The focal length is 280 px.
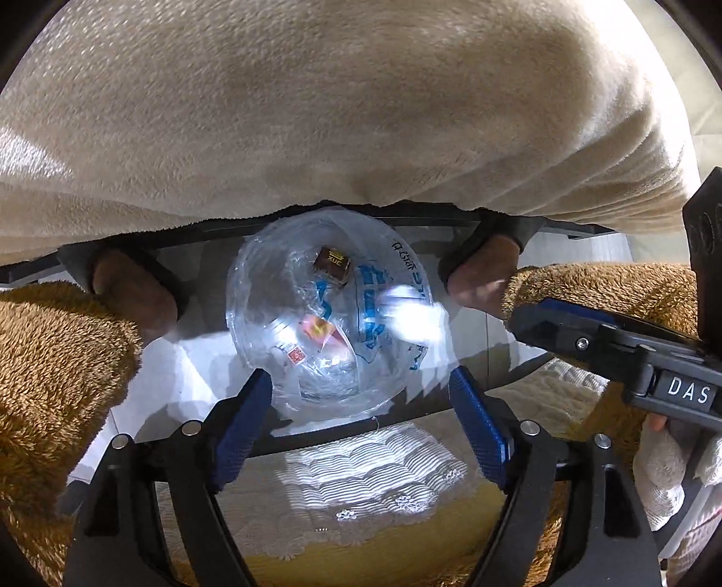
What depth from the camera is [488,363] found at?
1.868 ft

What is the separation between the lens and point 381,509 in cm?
22.0

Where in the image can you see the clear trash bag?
(334, 312)

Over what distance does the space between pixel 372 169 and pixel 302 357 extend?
326 mm

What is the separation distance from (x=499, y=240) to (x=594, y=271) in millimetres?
211

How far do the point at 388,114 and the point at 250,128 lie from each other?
0.124 ft

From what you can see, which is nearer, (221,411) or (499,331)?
(221,411)

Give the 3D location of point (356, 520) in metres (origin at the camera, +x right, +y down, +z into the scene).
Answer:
(-0.005, 0.206, 0.202)

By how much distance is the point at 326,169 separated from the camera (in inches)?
3.80

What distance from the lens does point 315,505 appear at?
225mm

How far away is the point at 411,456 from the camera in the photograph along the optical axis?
307mm

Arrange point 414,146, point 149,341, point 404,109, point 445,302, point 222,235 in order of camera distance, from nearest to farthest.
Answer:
point 404,109 < point 414,146 < point 149,341 < point 222,235 < point 445,302

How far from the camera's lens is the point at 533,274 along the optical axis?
320 millimetres

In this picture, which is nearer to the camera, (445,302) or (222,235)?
(222,235)

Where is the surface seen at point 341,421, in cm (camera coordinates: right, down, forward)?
(-3.8, 21.8, 47.3)

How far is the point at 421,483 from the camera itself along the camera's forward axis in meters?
0.257

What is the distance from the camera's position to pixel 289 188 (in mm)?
110

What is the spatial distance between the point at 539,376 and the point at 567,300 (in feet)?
0.951
